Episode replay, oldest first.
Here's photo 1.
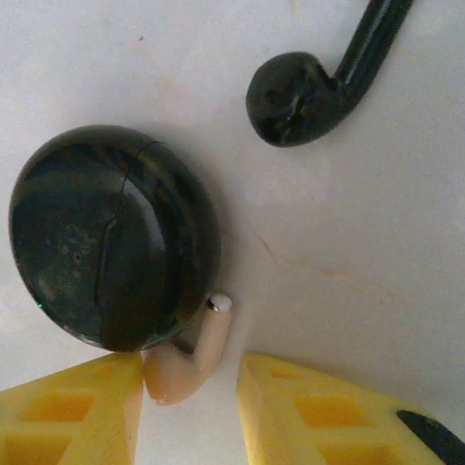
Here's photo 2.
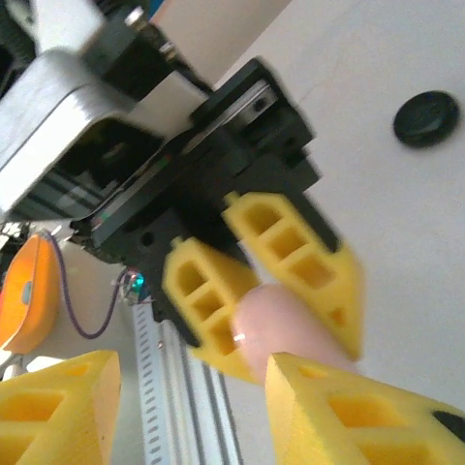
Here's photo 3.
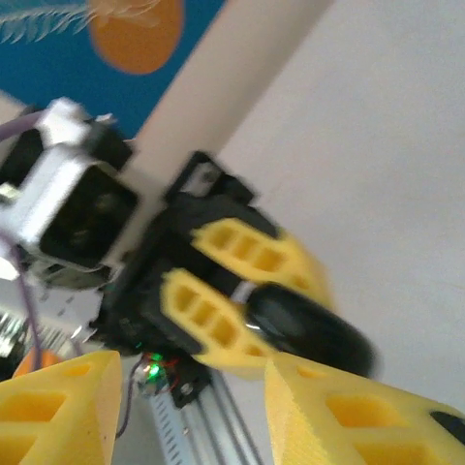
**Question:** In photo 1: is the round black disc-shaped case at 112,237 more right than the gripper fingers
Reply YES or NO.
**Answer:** NO

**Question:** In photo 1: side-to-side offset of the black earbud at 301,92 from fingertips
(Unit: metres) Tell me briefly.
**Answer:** Just about 0.017 meters right.

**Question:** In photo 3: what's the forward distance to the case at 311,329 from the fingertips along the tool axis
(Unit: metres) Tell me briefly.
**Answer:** 0.024 meters in the pointing direction.

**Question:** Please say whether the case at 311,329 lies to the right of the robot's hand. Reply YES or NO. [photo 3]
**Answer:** YES

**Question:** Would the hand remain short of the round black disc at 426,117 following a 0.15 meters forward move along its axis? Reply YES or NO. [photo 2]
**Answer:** YES

